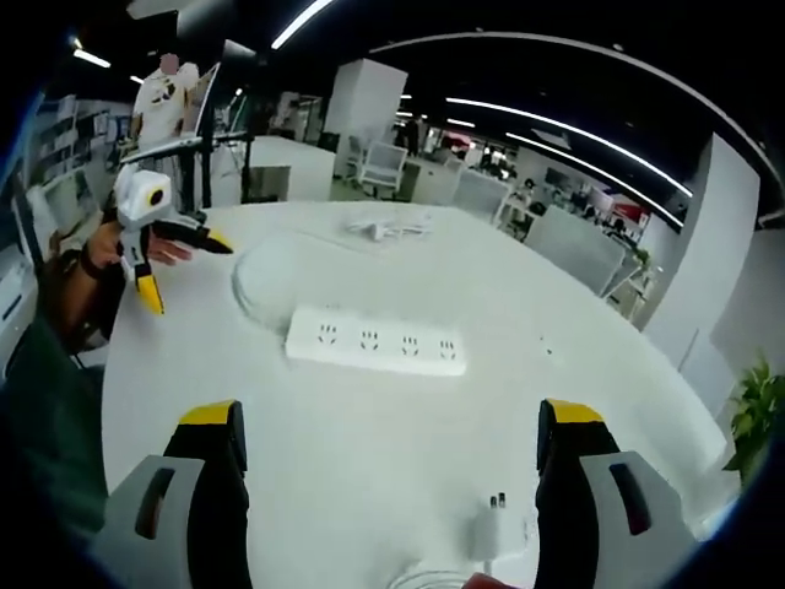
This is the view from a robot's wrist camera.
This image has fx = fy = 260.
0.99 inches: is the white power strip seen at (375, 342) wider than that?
yes
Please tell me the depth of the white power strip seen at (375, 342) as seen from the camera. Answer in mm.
273
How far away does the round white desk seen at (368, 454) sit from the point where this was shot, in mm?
192
